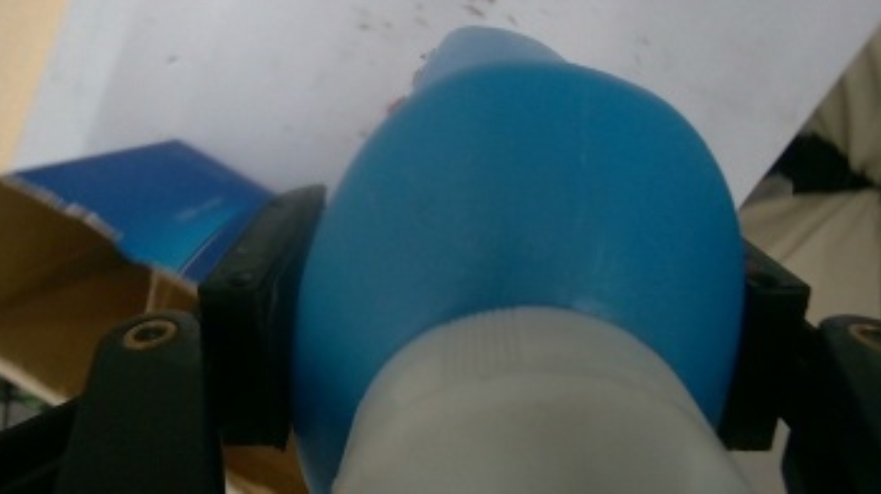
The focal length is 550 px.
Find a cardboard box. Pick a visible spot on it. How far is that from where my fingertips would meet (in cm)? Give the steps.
Where the fingertips would meet: pixel (467, 227), depth ≈ 11.4 cm
Cardboard box: pixel (110, 229), depth ≈ 27.5 cm
Ahead = object depth - fingertip depth = 27.5 - 11.4 = 16.1 cm
Right of the fingertips ≈ -16.6 cm
Down from the fingertips ≈ 1.2 cm
Straight-line distance = √(ahead² + right² + down²) = √(16.1² + (-16.6)² + 1.2²) = 23.2 cm
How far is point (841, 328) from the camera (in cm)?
6.9
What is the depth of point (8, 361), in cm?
29.0
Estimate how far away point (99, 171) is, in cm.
32.7
